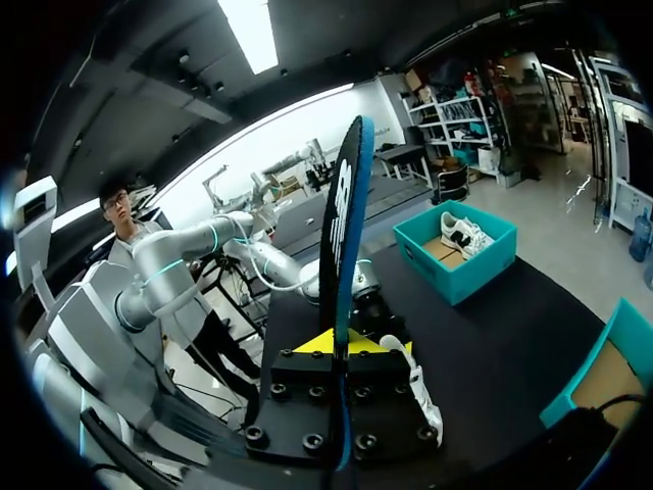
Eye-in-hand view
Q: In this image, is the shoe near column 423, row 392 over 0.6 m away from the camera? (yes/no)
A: No.
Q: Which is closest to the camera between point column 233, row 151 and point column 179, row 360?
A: Point column 179, row 360.
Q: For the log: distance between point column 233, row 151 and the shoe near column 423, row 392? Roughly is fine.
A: About 5.1 m.
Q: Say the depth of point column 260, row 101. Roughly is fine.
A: About 3.6 m.
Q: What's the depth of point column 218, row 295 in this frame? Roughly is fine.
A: About 3.4 m.
